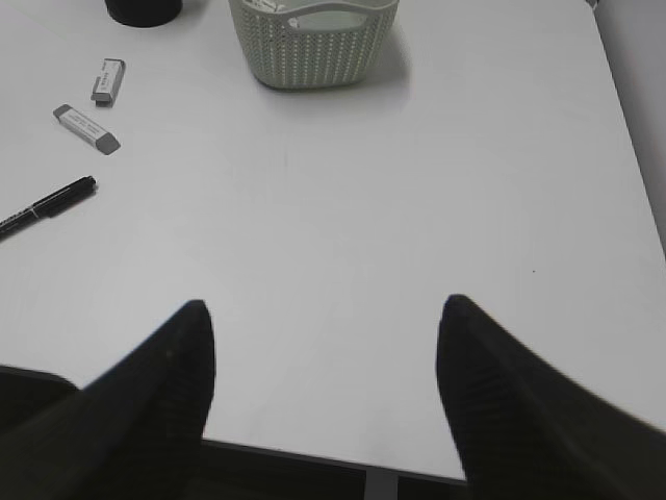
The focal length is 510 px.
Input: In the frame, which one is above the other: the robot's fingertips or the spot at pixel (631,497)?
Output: The robot's fingertips appear above the spot at pixel (631,497) in the frame.
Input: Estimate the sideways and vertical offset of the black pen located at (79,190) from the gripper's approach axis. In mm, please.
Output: The alignment correction needed for the black pen located at (79,190) in the tool frame is 188 millimetres left and 62 millimetres down.
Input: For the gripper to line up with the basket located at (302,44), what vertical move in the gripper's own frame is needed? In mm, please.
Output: Looking through the wrist camera, the vertical separation between the gripper's forward line and the basket located at (302,44) is 37 millimetres up.
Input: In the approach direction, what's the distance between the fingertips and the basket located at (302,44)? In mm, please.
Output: The forward distance from the fingertips along the gripper's pointing direction to the basket located at (302,44) is 369 millimetres.
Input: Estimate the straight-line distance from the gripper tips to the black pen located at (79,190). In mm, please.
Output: Distance from the fingertips to the black pen located at (79,190): 343 millimetres.
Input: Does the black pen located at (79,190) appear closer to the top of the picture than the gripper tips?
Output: Yes.
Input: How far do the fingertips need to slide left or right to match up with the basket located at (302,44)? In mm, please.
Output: The arm's lateral step to align the jaws with the basket located at (302,44) is 17 millimetres left.
